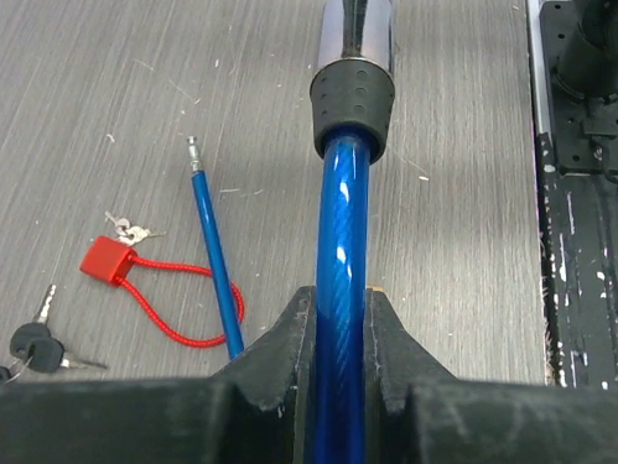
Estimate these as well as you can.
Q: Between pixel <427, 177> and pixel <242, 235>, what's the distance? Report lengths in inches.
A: They're about 6.6 in apart.
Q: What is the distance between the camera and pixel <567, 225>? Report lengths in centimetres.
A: Roughly 38.3 cm.
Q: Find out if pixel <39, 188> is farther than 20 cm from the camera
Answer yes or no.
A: Yes.
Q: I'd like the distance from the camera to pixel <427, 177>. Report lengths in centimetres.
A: Depth: 41.9 cm.
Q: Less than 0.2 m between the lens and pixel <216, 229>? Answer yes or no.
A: No.
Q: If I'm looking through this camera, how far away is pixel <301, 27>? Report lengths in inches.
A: It's 20.2 in away.
